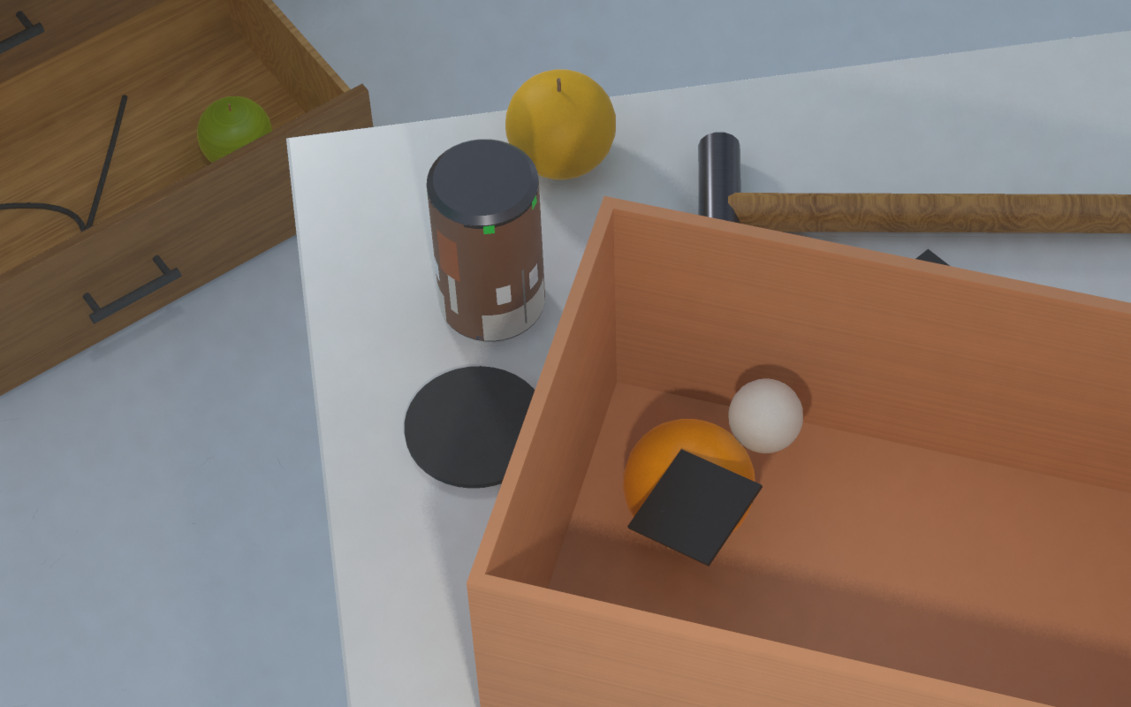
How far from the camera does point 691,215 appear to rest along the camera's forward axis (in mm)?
1456

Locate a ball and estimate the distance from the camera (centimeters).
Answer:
[765,415], 148.4 centimeters

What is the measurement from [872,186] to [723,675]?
0.466 meters

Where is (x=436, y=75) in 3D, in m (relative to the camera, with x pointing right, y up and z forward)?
(-0.145, 0.313, 2.958)

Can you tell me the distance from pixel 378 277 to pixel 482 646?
35.4 centimetres

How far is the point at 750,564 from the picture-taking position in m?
1.517

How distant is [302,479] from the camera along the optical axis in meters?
2.643

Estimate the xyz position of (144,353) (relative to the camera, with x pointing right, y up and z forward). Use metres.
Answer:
(-0.440, 0.000, 2.742)

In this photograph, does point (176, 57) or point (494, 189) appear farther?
point (176, 57)

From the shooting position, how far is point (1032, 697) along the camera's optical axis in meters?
1.462

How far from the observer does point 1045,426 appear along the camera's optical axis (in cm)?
151.0

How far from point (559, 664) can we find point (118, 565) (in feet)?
4.280

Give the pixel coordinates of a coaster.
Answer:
(467, 425)

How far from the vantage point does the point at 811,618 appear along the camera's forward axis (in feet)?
4.906

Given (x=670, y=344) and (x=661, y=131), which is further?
(x=661, y=131)

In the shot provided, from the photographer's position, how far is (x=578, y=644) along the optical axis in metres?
1.339

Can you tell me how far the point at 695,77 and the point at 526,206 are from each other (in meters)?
1.444

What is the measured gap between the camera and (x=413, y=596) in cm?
151.5

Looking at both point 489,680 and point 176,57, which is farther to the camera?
point 176,57
